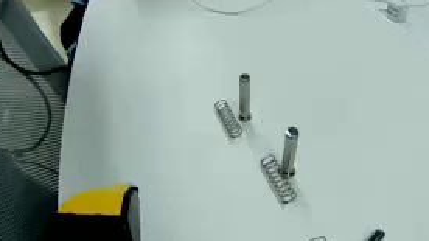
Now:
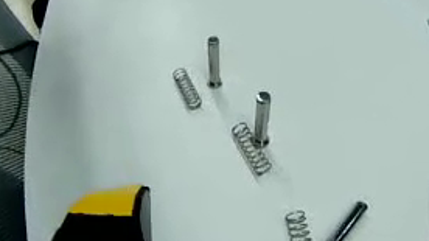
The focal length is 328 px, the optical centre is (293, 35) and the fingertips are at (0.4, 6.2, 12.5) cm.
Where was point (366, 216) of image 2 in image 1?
out of view
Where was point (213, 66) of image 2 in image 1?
[244, 101]
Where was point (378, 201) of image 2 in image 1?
[393, 227]
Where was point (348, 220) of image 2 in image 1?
out of view
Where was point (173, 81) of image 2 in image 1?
[203, 112]
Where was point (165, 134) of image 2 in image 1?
[192, 160]
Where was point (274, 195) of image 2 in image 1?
[297, 221]
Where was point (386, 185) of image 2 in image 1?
[402, 214]
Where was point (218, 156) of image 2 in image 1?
[246, 184]
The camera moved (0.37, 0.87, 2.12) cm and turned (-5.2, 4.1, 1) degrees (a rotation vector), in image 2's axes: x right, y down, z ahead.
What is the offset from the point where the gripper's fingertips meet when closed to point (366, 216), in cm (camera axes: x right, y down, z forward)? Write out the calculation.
Match in image 1: out of view, so can't triangulate
Depth ≈ 23.0 cm
Right of the camera ≈ 5.9 cm
Down from the camera ≈ 14.5 cm
Offset = (right, down, depth) − fingertips = (5.9, 14.5, 23.0) − (0.4, 6.2, 12.5) = (5.5, 8.3, 10.5) cm
Between the fingers? no
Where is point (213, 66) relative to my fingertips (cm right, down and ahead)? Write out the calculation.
Match in image 1: (244, 101)
Lens distortion: small
With the camera's turn undone = (244, 101) rotated by (5.2, -4.1, -1) degrees = (221, 72)
Shift in x = 221 − 213 = 8 px, too small to triangulate
Depth ≈ 32.6 cm
Right of the camera = (x − centre x) × depth / focal length = (213 − 293) × 32.6 / 328 = -8.0 cm
Down from the camera = (y − centre y) × depth / focal length = (66 − 35) × 32.6 / 328 = 3.1 cm
Offset = (right, down, depth) − fingertips = (-8.0, 3.1, 32.6) − (0.4, 6.2, 12.5) = (-8.4, -3.1, 20.1) cm
Between the fingers? no
